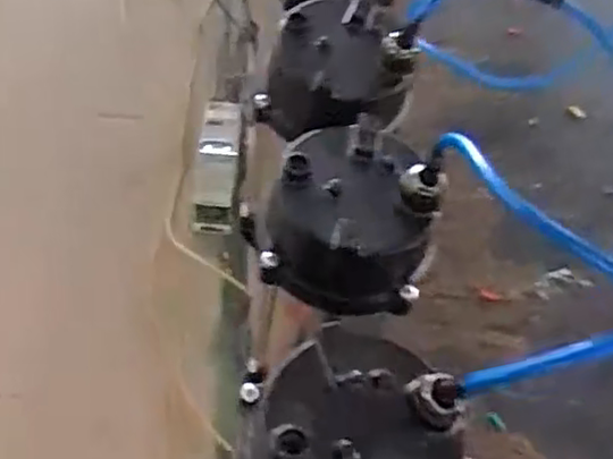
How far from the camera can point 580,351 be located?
1.188 ft

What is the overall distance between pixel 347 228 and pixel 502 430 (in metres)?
0.322

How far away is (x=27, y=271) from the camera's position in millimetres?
1688

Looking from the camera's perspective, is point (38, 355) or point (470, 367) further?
point (38, 355)

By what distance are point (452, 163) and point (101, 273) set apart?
39.46 inches

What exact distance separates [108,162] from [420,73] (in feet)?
3.629

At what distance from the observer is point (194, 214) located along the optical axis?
5.232 feet

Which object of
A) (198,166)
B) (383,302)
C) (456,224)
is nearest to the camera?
(383,302)

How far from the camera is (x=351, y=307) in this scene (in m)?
0.515

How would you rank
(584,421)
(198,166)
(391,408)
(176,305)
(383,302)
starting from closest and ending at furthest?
(391,408), (383,302), (584,421), (176,305), (198,166)

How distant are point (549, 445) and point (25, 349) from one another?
119.7 cm

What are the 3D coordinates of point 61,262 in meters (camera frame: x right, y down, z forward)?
(-0.578, 0.079, 1.694)

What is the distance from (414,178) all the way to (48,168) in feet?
4.823

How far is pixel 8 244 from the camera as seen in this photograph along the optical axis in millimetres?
1701

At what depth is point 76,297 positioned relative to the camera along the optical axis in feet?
5.155

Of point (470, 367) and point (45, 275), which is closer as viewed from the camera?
point (470, 367)

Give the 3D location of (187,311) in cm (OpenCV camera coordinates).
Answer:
(-23.8, 16.2, 146.6)

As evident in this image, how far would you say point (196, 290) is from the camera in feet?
4.843

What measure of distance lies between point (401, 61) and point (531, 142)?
392 mm

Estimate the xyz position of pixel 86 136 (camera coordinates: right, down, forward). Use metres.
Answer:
(-0.550, -0.232, 1.780)

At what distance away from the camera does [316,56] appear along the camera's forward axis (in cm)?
57.2

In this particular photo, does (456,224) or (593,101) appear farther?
(593,101)

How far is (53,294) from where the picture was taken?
63.83 inches
